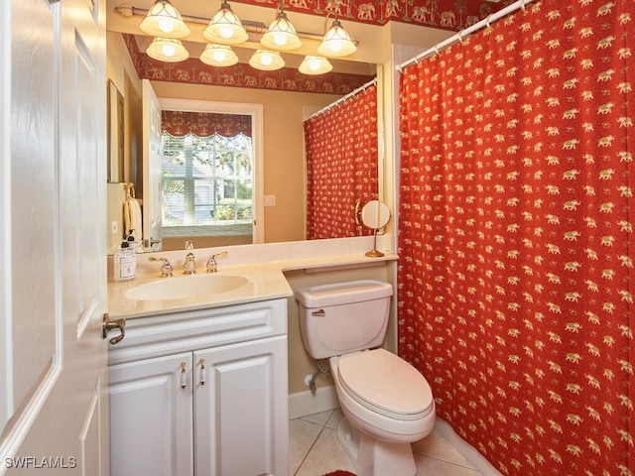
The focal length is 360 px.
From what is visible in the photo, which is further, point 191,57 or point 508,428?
point 191,57

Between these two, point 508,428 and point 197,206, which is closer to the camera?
point 508,428

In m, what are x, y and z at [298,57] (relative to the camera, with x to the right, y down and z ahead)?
(-0.10, -0.97, 1.96)

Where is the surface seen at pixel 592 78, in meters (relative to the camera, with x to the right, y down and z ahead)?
(0.82, -0.48, 1.09)

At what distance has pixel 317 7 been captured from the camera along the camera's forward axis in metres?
1.96

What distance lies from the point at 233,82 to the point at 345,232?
101 cm

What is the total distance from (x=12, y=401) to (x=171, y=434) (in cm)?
102

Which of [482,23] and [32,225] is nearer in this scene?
[32,225]

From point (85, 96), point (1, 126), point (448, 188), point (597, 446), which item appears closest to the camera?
point (1, 126)

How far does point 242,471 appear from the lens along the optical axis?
4.47 feet

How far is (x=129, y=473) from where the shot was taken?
3.98 ft

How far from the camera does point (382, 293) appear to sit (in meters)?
1.90

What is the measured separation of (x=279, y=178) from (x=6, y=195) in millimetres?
1634

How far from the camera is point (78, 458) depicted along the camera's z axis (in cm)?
65

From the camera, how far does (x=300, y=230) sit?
79.7 inches

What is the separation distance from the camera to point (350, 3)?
6.57 feet

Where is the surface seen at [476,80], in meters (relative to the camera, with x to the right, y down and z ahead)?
(0.67, -0.66, 1.53)

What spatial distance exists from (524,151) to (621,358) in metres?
0.73

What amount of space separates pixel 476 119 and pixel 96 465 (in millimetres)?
1697

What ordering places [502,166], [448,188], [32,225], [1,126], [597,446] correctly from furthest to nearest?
[448,188], [502,166], [597,446], [32,225], [1,126]

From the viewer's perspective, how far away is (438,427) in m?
1.90

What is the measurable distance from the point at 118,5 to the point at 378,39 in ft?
4.32

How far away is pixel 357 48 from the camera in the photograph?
2035mm
